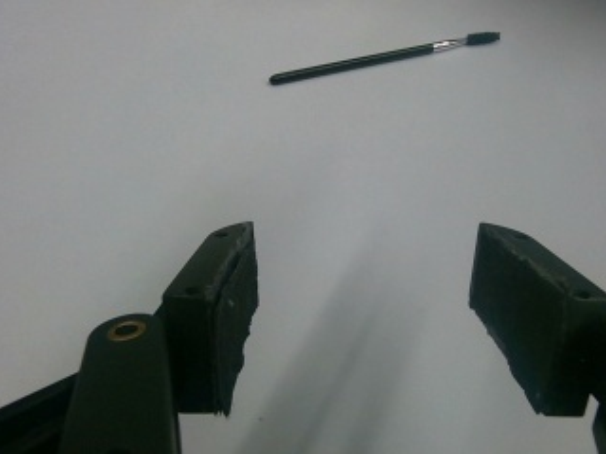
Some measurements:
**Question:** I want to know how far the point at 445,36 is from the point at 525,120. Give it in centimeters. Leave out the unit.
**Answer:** 8.8

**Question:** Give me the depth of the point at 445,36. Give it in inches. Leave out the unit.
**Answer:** 11.2

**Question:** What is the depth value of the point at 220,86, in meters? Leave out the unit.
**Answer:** 0.248

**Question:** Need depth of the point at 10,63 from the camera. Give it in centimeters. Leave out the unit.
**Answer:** 25.3

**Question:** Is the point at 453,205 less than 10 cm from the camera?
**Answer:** no

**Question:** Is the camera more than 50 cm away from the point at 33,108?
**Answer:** no

